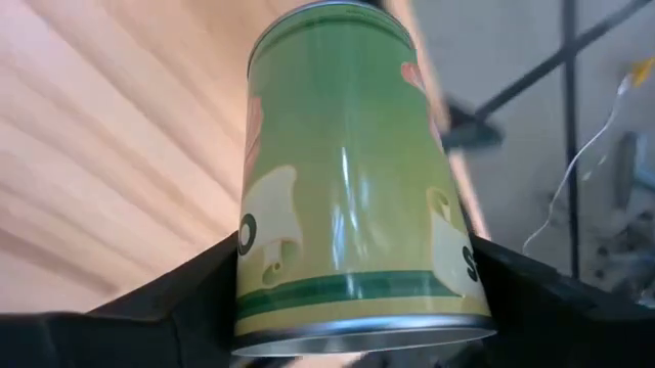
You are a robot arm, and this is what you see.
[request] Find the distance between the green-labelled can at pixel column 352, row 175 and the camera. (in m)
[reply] Approx. 0.077 metres.
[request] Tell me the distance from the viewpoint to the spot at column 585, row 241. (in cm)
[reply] Approx. 230.0 centimetres.
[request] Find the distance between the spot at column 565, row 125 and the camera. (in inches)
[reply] Approx. 63.4 inches.
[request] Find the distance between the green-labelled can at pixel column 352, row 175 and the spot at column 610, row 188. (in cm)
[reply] Approx. 262.9 centimetres.
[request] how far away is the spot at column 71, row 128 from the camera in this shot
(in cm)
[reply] Approx. 19.2 centimetres.
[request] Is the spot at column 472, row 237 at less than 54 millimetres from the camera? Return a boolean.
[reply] False
